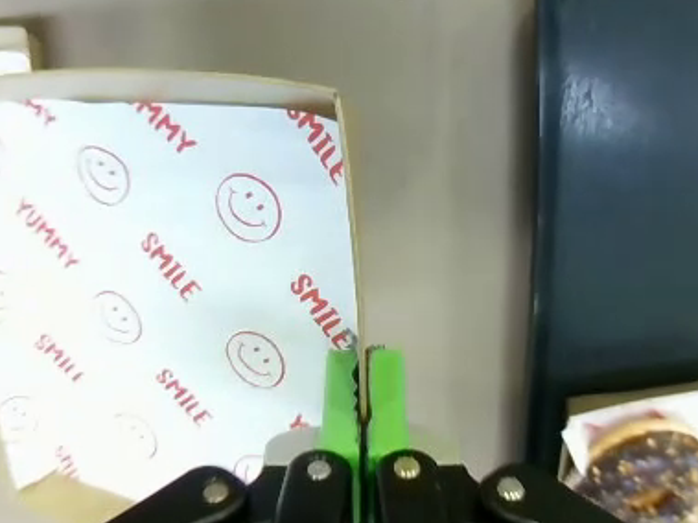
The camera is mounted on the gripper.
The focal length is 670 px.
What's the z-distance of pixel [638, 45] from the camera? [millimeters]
305
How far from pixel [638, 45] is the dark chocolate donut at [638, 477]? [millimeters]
244
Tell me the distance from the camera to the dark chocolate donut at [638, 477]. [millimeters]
356
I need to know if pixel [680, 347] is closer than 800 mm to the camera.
Yes.
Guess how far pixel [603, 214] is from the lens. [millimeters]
335
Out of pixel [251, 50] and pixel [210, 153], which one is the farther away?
pixel [251, 50]
